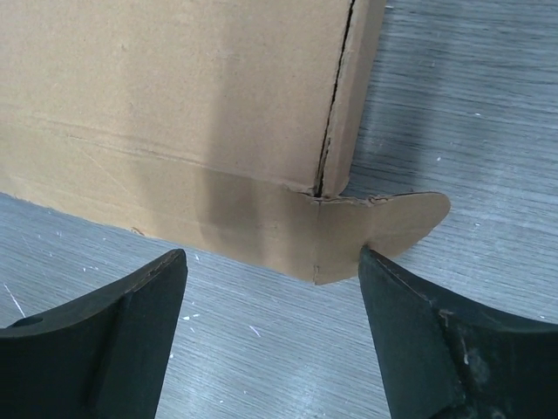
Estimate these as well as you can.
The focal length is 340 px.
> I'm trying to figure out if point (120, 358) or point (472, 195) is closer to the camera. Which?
Point (120, 358).
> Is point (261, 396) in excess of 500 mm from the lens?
No.
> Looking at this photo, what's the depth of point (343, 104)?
Around 110 mm.
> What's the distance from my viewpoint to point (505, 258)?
Around 165 mm.
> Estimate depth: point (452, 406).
Around 74 mm.
